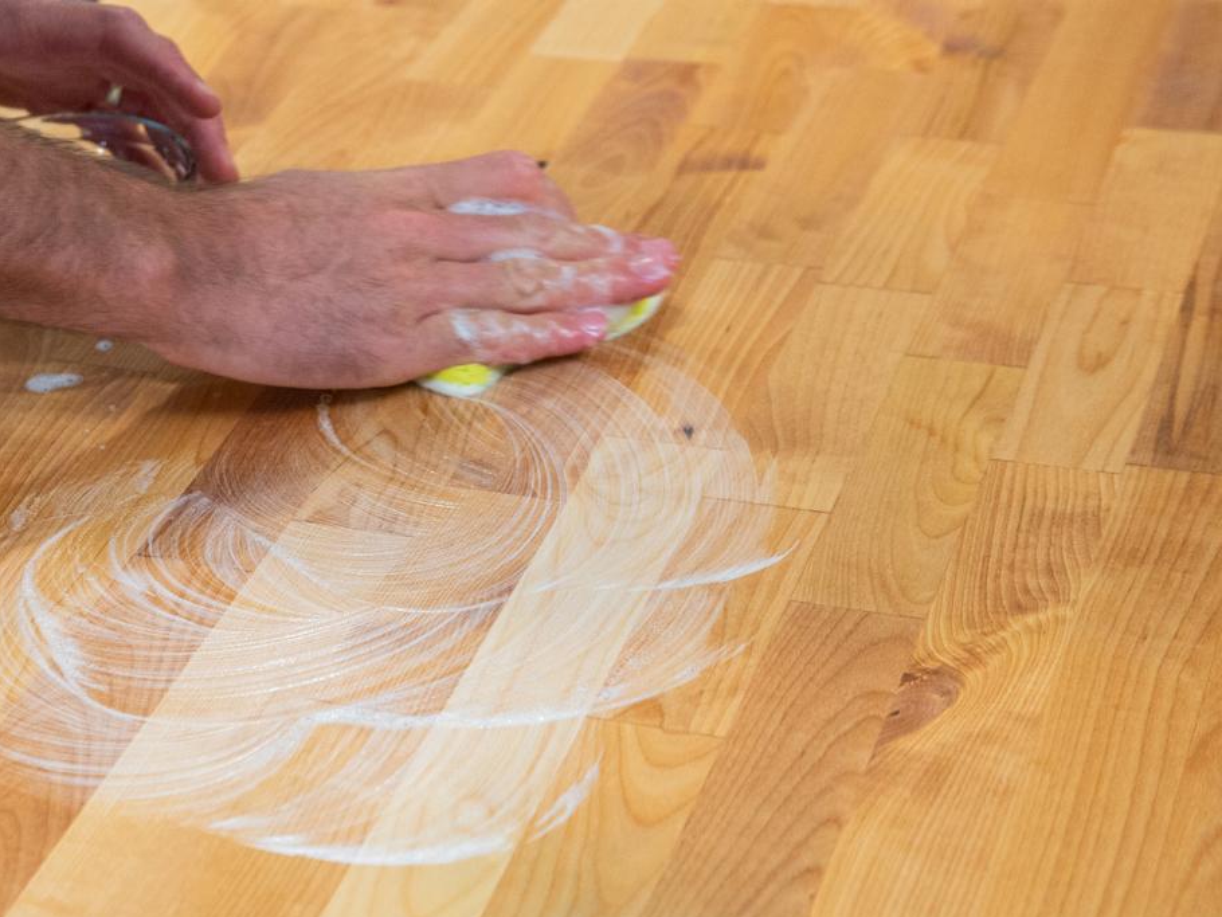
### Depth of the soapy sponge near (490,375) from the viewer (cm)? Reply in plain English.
Roughly 98.0 centimetres.

